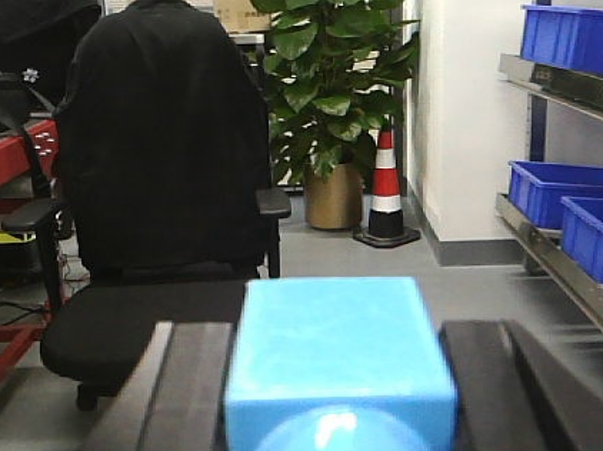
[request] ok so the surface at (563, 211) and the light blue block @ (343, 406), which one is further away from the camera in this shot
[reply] the surface at (563, 211)
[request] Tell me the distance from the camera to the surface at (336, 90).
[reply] 9.7 ft
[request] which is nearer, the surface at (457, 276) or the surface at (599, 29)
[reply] the surface at (599, 29)
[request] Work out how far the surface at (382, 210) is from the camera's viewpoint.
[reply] 9.8 ft
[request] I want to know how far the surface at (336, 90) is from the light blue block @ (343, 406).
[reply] 9.6 ft
